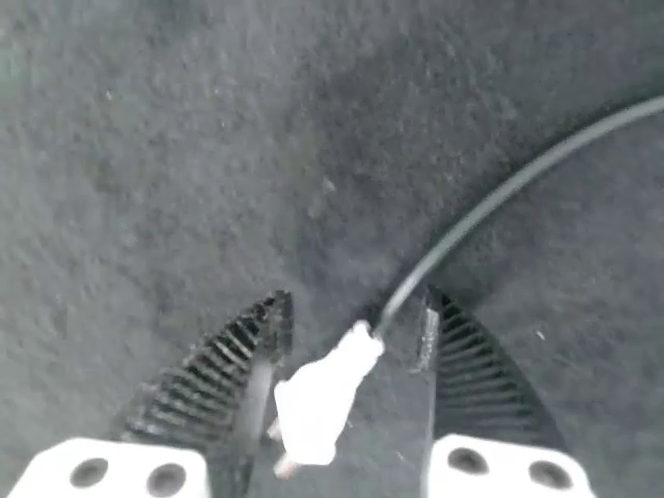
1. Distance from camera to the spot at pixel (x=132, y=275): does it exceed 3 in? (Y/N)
Y
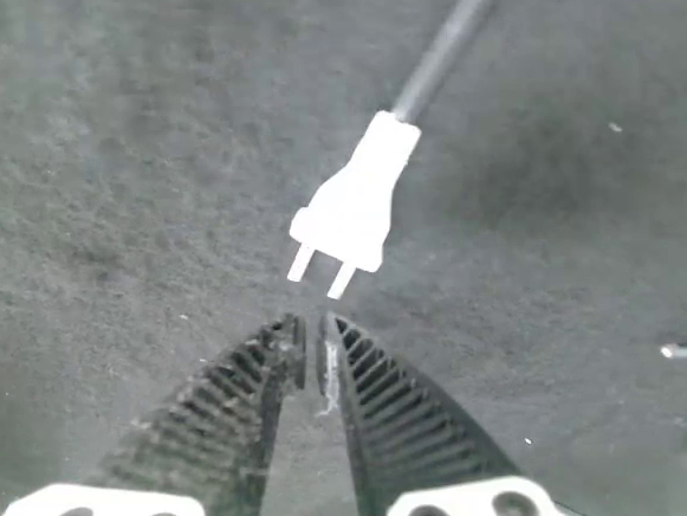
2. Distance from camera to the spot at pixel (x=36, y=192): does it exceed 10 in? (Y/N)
N
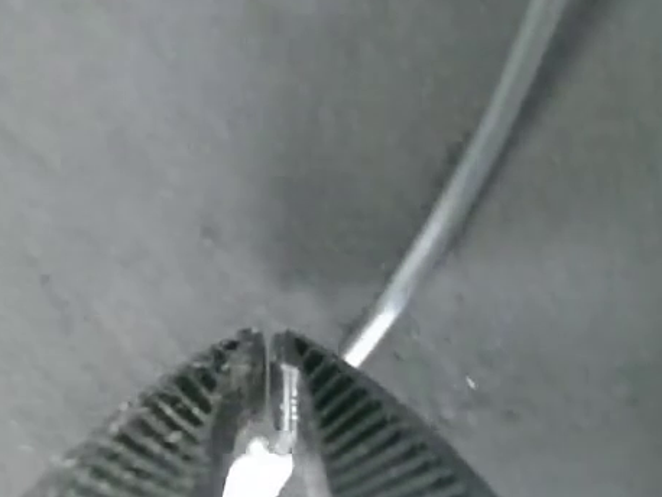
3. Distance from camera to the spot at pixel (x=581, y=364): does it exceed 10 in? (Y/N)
N
